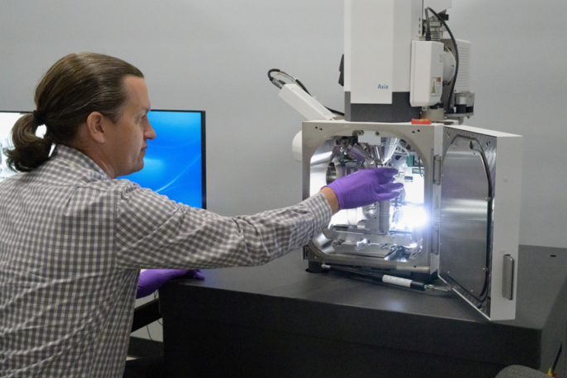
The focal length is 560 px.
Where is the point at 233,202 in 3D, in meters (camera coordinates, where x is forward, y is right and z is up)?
(2.20, -0.19, -0.05)

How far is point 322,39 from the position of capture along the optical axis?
1.98 m

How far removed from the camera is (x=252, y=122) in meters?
2.12

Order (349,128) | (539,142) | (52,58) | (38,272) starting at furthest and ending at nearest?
1. (52,58)
2. (539,142)
3. (349,128)
4. (38,272)

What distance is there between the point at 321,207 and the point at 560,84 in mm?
1019

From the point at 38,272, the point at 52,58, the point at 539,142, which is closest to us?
the point at 38,272

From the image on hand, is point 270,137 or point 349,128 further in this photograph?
point 270,137

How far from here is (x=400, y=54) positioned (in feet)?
4.03

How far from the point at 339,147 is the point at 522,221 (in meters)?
0.84

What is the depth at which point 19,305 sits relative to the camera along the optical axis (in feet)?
3.36

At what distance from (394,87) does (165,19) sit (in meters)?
1.24

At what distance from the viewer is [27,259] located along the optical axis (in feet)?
3.37

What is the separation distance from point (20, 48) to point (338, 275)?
1845 millimetres

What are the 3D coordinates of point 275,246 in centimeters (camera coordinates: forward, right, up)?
(112, -2, -11)

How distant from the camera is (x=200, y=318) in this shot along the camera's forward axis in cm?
132

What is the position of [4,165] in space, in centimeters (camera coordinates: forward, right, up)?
(205, -102, 9)

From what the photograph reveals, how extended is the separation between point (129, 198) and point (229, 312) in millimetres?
387

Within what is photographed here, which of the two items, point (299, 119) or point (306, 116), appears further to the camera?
point (299, 119)

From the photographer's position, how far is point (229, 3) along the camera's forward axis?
2.07 m

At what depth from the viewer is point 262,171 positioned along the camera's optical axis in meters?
2.14

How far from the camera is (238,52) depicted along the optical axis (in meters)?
2.09

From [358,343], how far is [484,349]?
9.9 inches
